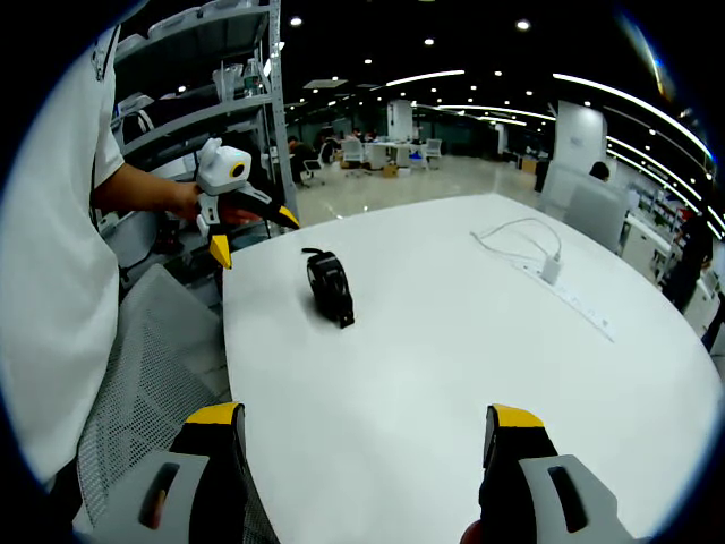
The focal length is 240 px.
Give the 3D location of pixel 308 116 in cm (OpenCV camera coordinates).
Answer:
(-132.6, -407.2, 448.8)

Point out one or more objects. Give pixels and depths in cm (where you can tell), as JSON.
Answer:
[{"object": "cable", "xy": [560, 240]}, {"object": "tape measure", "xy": [327, 287], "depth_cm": 33.3}]

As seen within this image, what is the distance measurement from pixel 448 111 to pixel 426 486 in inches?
251.16

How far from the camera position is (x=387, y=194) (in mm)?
3107

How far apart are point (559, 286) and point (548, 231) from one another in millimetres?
322

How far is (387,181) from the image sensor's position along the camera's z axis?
3.682 m

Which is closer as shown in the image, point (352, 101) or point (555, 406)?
point (555, 406)

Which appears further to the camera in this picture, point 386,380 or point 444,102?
point 444,102

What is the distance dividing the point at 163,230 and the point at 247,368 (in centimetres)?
107.9

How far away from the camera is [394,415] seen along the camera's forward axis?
231 millimetres

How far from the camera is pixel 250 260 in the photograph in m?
0.522

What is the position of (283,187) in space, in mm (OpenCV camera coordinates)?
(-396, -494, 1052)

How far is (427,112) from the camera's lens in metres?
4.453

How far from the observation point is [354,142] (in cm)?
426.9

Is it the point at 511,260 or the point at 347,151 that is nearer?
the point at 511,260

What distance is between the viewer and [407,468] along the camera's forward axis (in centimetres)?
18.2

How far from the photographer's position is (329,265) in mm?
339

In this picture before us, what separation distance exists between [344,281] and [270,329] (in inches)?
5.28
